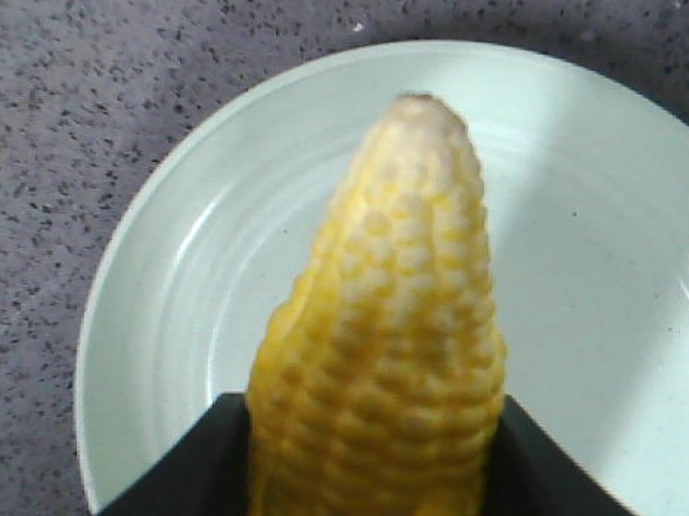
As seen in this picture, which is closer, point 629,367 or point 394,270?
point 394,270

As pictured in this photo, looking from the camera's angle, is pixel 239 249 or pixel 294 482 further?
pixel 239 249

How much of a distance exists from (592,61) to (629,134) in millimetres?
32

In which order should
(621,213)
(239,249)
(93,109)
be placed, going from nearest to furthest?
(621,213)
(239,249)
(93,109)

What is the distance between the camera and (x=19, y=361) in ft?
0.82

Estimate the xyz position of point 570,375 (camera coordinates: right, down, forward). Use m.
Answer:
(0.061, 0.032, 0.197)

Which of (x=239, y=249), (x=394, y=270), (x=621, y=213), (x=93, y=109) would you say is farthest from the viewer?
(x=93, y=109)

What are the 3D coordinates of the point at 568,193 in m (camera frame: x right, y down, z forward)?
(0.059, -0.017, 0.191)

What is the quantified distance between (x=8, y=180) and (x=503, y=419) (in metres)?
0.20

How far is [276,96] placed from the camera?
0.640ft

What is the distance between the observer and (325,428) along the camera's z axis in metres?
0.10

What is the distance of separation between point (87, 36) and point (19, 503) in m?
0.16

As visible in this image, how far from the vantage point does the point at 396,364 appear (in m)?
0.10

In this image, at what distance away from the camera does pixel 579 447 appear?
197 millimetres

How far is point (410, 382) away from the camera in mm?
98

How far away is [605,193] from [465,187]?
103mm

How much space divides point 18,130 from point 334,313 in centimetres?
18.7

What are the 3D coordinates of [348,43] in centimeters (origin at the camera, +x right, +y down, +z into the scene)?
(0.1, -6.3, 21.5)

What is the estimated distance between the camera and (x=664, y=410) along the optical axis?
0.621 ft

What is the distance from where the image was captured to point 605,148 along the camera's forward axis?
0.590ft

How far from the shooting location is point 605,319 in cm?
19.3

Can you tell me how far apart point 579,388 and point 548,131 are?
0.07m

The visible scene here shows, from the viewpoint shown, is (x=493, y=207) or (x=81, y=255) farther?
(x=81, y=255)
